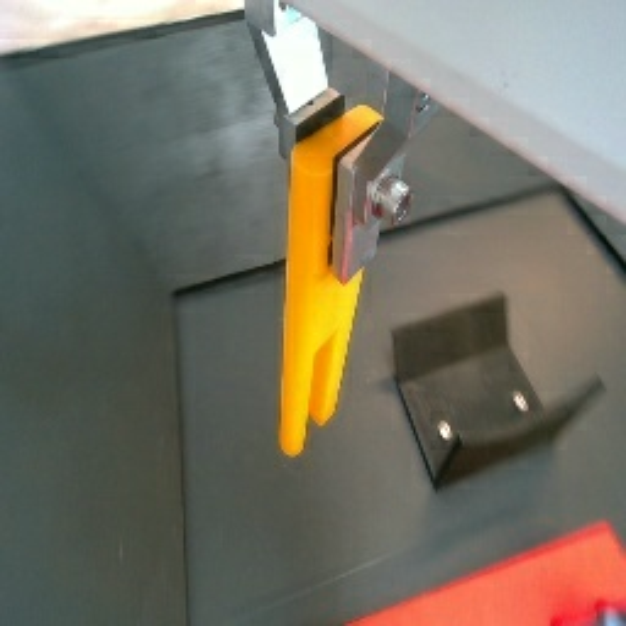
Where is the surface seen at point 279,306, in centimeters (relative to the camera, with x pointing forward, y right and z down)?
(41.6, -2.8, -0.7)

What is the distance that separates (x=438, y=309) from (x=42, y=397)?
361 millimetres

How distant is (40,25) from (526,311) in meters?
0.609

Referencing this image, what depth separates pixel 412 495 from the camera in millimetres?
321

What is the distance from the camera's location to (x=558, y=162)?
64 millimetres

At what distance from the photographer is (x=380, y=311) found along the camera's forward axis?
41.0 centimetres

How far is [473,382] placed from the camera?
360 millimetres

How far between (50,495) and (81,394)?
6.1cm

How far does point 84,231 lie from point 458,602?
1.258ft

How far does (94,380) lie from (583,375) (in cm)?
44.3

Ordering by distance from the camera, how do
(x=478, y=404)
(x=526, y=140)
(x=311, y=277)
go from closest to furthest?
(x=526, y=140)
(x=311, y=277)
(x=478, y=404)

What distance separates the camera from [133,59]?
15.48 inches

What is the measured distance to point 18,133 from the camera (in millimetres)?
350

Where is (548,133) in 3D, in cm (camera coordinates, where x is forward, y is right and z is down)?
(6.2, 4.0, -2.2)

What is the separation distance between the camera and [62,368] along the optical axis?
0.286 meters

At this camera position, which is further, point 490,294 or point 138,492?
point 490,294

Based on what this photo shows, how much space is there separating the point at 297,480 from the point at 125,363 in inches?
6.58

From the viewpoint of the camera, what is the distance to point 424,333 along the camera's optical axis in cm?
35.8

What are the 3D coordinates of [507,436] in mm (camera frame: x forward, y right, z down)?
(284, 150, 68)

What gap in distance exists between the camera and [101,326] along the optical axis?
1.079 ft

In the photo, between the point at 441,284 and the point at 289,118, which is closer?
the point at 289,118

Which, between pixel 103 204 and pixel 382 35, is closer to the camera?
pixel 382 35

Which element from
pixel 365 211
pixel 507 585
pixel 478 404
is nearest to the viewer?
pixel 365 211
